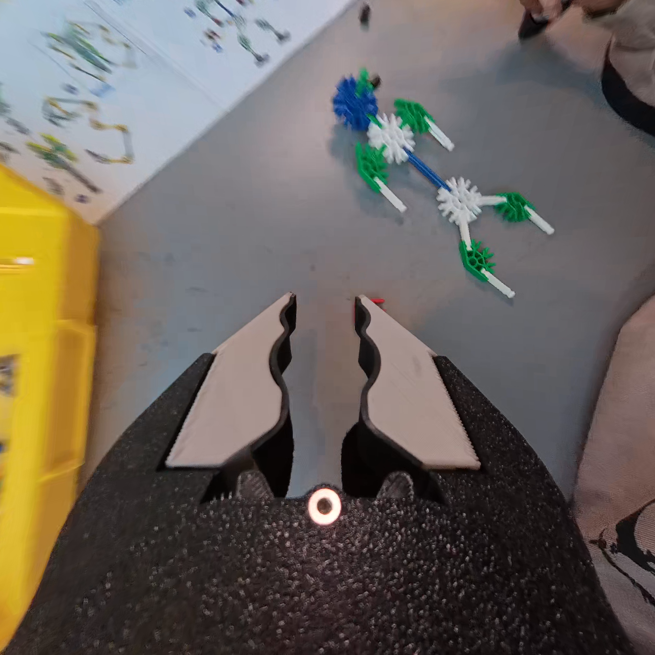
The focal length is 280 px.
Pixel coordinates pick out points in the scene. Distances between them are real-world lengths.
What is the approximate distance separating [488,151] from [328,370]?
248 mm

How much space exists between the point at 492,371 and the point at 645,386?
109 millimetres

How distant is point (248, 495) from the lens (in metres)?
0.057

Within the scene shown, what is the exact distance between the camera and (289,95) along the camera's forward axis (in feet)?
0.790

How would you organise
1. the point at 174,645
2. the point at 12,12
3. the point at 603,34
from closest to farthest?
the point at 174,645
the point at 12,12
the point at 603,34

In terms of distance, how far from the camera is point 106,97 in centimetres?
21.8

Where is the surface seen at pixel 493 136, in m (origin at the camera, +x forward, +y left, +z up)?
(0.262, -0.153, 0.177)

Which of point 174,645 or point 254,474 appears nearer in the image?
point 174,645

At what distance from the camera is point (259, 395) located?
80 mm

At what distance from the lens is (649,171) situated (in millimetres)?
278

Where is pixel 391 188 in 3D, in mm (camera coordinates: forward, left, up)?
(240, -54, 118)

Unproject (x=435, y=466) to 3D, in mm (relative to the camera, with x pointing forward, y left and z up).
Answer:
(63, -24, -31)

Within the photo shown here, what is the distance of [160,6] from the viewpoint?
236 mm

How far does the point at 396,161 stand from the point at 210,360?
23.7cm

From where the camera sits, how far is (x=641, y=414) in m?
0.206

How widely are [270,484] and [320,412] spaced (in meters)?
0.057

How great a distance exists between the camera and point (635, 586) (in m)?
0.166

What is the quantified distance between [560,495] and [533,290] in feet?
0.768

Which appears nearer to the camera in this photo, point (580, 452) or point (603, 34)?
point (580, 452)

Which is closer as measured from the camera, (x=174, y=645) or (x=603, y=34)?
(x=174, y=645)

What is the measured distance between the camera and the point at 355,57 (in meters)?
0.256

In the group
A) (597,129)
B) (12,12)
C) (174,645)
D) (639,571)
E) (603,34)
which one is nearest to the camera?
(174,645)

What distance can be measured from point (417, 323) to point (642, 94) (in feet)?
1.057
